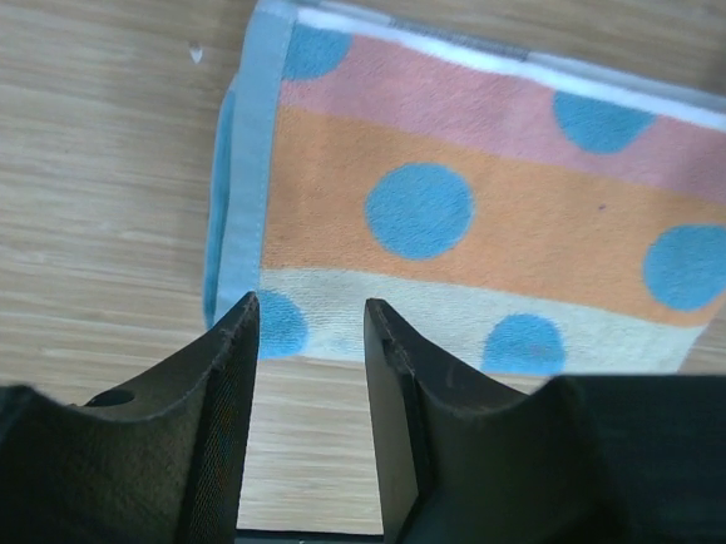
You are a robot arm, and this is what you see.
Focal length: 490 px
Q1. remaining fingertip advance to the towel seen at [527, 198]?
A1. 0.07 meters

